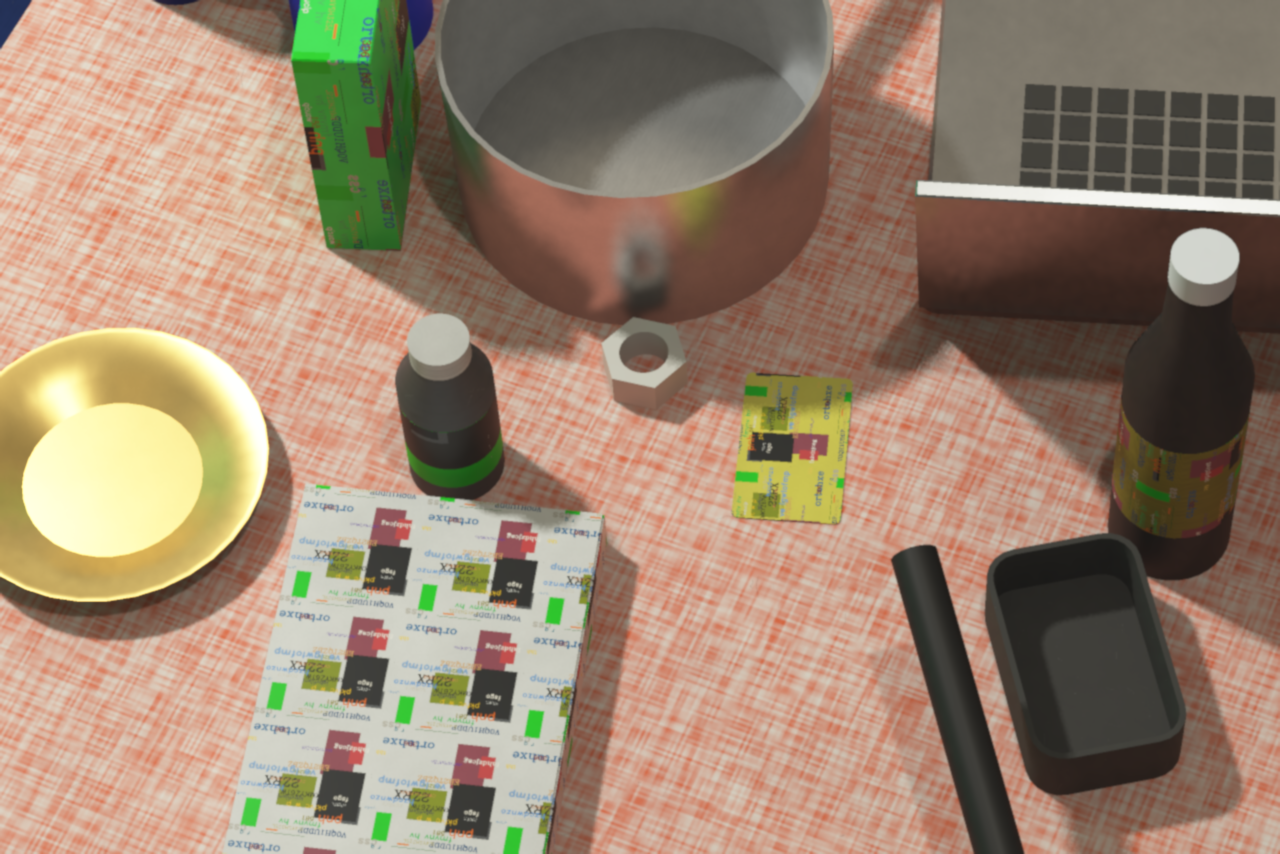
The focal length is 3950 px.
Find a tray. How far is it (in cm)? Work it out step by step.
Pixel: (1084, 664)
Endpoints: (1052, 542), (1117, 784)
Span in pixels = √((1117 − 1052)² + (784 − 542)²) = 251 px
True span ≈ 12.2 cm
Depth = focal length × true span / span in pixels = 3950 × 12.2 / 251 = 192.0 cm
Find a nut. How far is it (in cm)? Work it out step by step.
Pixel: (642, 343)
Endpoints: (631, 319), (657, 407)
Span in pixels = √((657 − 631)² + (407 − 319)²) = 92 px
True span ≈ 4.8 cm
Depth = focal length × true span / span in pixels = 3950 × 4.8 / 92 = 206.1 cm
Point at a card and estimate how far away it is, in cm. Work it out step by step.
Pixel: (792, 448)
Endpoints: (739, 443), (846, 453)
Span in pixels = √((846 − 739)² + (453 − 443)²) = 107 px
True span ≈ 5.3 cm
Depth = focal length × true span / span in pixels = 3950 × 5.3 / 107 = 195.7 cm
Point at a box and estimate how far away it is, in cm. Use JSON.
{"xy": [358, 116], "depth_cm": 195.5}
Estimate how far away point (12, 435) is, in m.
1.988
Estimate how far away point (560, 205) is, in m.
1.939
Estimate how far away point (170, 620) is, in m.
1.936
